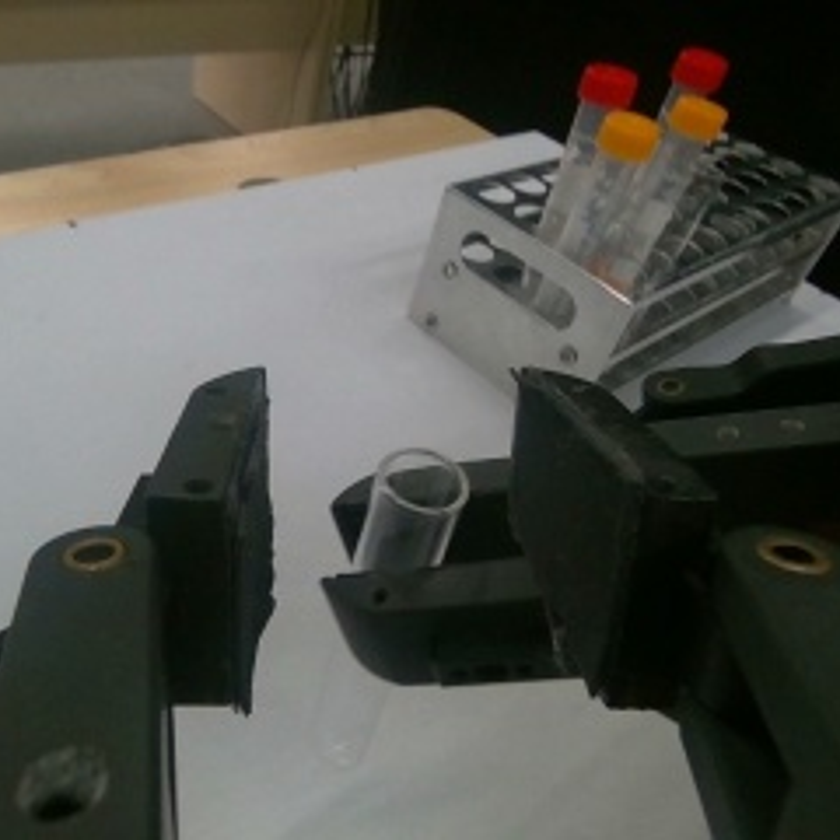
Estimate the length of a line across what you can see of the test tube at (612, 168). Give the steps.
Actual size ≈ 5.7 cm
Edge pixels: (572, 257), (637, 117)
Size in the image = √((637 − 572)² + (257 − 117)²) = 154 px
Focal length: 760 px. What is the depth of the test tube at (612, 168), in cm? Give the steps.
Distance = focal length × actual size / size in the image = 760 × 5.7 / 154 = 28.1 cm
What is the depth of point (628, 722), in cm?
24.2
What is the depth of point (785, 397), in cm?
14.4
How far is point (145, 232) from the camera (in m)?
0.408
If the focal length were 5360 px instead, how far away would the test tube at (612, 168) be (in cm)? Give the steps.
Distance = focal length × actual size / size in the image = 5360 × 5.7 / 154 = 198.4 cm
